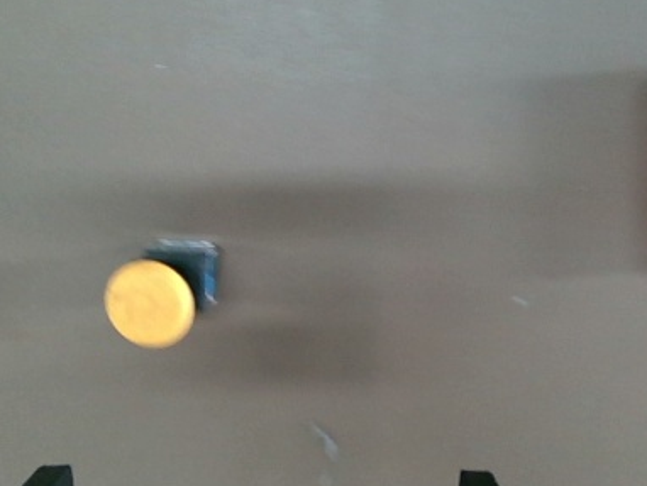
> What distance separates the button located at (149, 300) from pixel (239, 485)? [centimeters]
around 16.6 cm
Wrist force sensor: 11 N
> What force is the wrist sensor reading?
11 N
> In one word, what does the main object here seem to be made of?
Plastic
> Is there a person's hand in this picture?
No, there isn't.
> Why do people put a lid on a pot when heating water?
A lid keeps the heat in, so the water boils sooner.
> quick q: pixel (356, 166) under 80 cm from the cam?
yes
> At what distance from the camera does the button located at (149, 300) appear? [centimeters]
around 29.2 cm
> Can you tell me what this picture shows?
A blurry view of a plain greyish surface with a round yellow top on a dark, bluish square base, and two black tips at the bottom edge.
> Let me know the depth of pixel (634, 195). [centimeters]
around 37.2 cm
